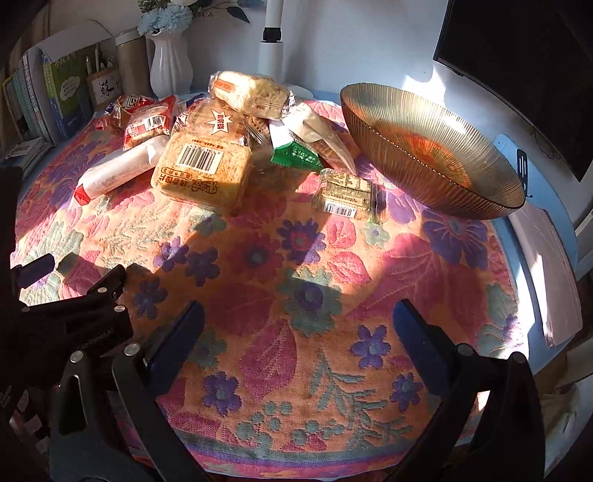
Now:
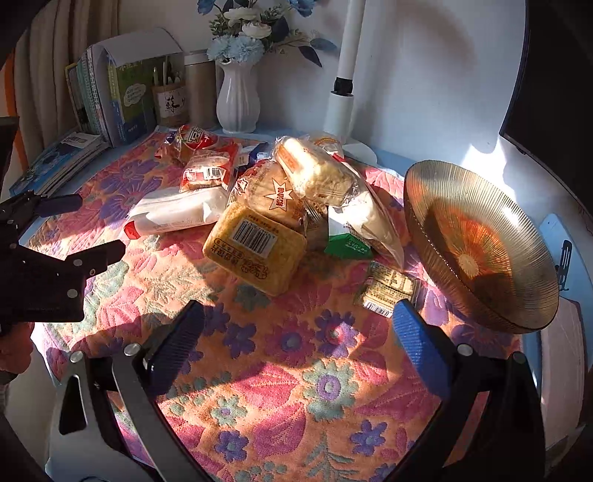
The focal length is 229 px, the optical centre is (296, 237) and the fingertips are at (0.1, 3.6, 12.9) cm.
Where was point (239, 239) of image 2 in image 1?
[185, 162]
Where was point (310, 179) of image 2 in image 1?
[246, 93]
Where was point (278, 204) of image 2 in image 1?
[219, 128]
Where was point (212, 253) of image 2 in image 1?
[160, 183]
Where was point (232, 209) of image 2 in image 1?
[175, 139]
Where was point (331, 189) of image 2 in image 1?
[268, 101]
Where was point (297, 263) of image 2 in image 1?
[246, 175]
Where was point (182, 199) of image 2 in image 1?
[126, 152]
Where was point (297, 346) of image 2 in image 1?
[264, 260]
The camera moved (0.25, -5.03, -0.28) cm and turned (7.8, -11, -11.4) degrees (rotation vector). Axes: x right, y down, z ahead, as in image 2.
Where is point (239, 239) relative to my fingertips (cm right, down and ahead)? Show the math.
In image 1: (185, 162)
Lens distortion: too large to triangulate
Estimated depth: about 18.2 cm
Right of the camera = (x - centre x) * depth / focal length = (239 - 296) * 18.2 / 229 = -4.5 cm
Down from the camera = (y - centre y) * depth / focal length = (239 - 237) * 18.2 / 229 = 0.2 cm
From the fingertips = (right, down, depth) - fingertips = (-4.5, 0.2, 18.2) - (0.1, 3.6, 12.9) = (-4.6, -3.4, 5.3) cm
If I closed now, would that point be between the fingertips? no
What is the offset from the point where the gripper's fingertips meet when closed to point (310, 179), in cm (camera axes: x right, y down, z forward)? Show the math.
In image 1: (246, 93)
Lens distortion: too large to triangulate
Estimated depth: about 16.9 cm
Right of the camera = (x - centre x) * depth / focal length = (310 - 296) * 16.9 / 229 = 1.0 cm
Down from the camera = (y - centre y) * depth / focal length = (179 - 237) * 16.9 / 229 = -4.3 cm
From the fingertips = (right, down, depth) - fingertips = (1.0, -4.3, 16.9) - (0.1, 3.6, 12.9) = (0.9, -7.9, 4.0) cm
If I closed now, would that point be between the fingertips? no
